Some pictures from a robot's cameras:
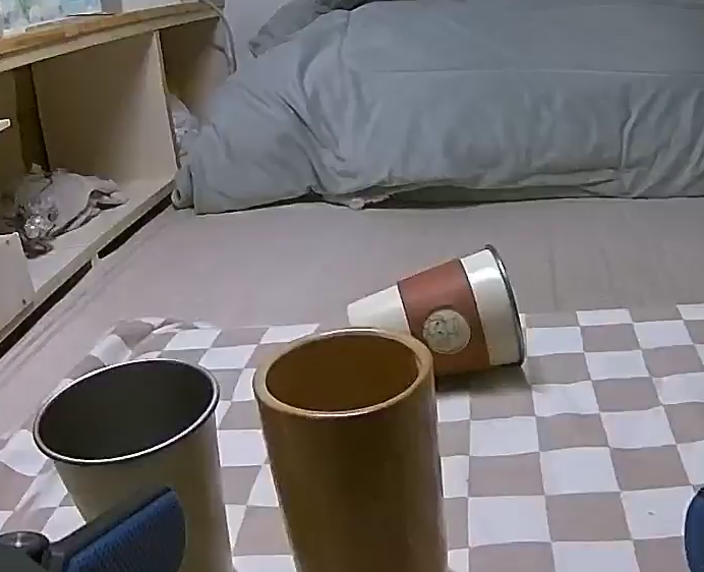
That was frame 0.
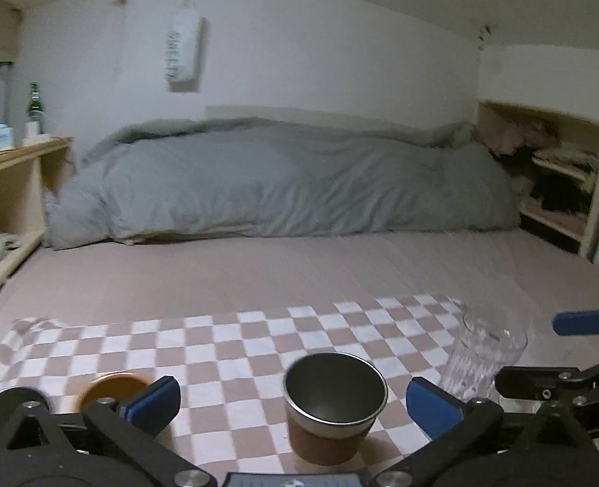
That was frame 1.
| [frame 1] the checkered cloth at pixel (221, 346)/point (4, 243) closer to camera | the checkered cloth at pixel (221, 346) |
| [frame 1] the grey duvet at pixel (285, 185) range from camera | 1.094 m |
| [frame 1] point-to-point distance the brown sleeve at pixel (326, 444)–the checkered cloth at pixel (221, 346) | 0.242 m |
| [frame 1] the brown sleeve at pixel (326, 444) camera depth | 0.225 m |
